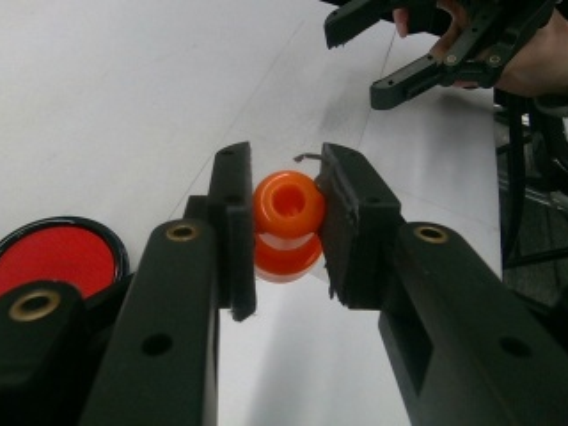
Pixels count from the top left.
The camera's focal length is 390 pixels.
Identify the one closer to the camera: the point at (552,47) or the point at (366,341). The point at (366,341)
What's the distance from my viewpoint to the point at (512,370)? 5.0 cm
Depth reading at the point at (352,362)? 19.4 cm
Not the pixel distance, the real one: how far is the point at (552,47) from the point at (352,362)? 24.8 cm
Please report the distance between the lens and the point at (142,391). 4.4 cm
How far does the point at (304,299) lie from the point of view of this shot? 20.9 cm
